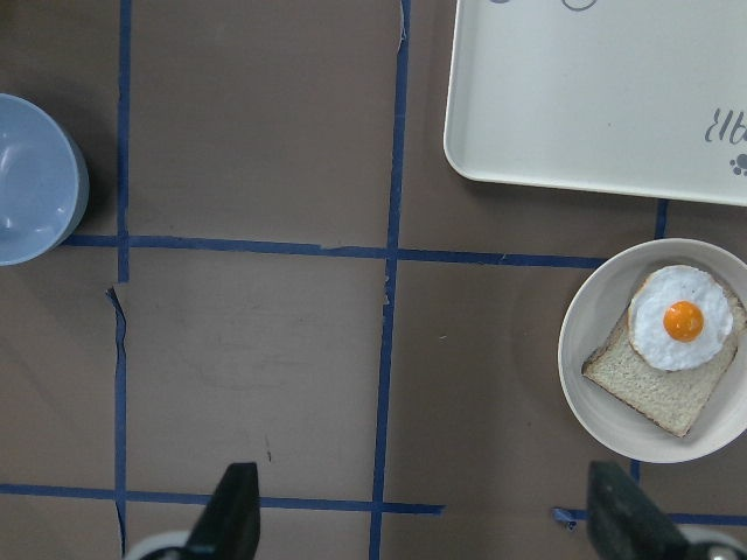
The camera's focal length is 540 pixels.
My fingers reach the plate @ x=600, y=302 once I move 18.6 cm to the right, 0.2 cm up and 33.1 cm forward.
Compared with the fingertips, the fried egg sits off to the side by 24.5 cm to the right.
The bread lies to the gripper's right.
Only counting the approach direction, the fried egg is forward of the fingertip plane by 30.4 cm.
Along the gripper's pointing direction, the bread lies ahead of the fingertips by 31.5 cm.
